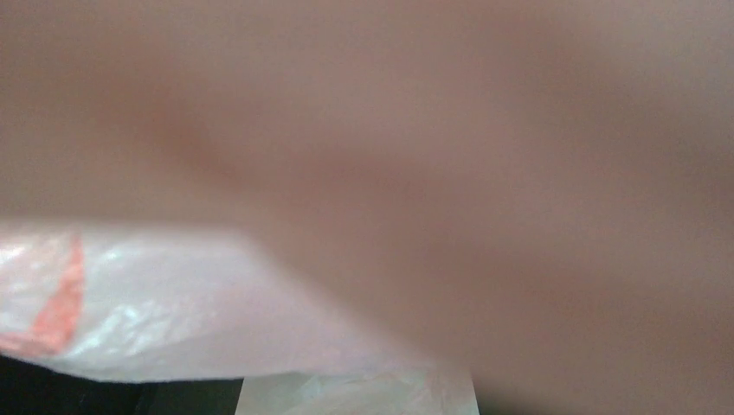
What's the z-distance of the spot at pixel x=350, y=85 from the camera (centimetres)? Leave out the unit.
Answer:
7.0
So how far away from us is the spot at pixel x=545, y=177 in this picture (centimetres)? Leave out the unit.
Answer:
7.3
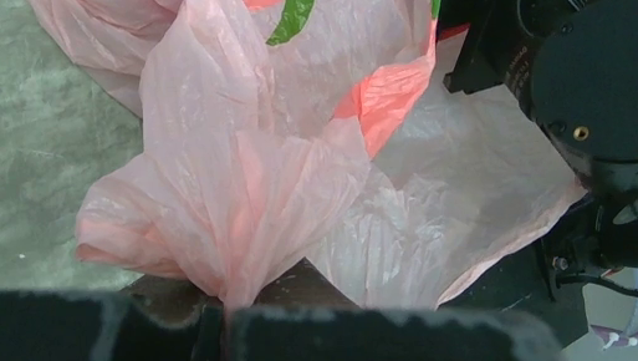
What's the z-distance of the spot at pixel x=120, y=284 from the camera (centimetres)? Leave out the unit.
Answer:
28.2
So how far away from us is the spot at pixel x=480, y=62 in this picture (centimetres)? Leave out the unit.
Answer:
27.9
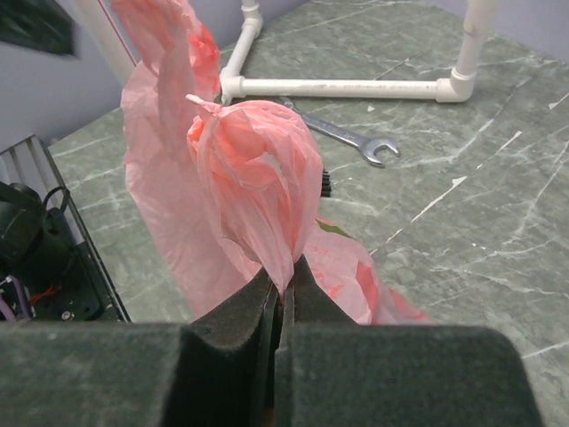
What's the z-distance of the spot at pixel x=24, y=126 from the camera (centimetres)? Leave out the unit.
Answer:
66.3
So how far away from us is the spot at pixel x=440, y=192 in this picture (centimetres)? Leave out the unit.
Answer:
47.5
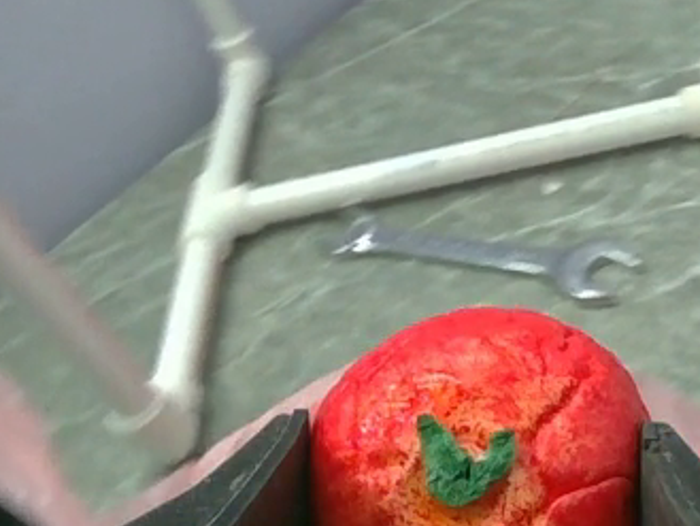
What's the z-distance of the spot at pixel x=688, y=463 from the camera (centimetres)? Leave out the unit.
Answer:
11.5
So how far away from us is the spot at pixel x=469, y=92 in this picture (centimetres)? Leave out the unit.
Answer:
70.9
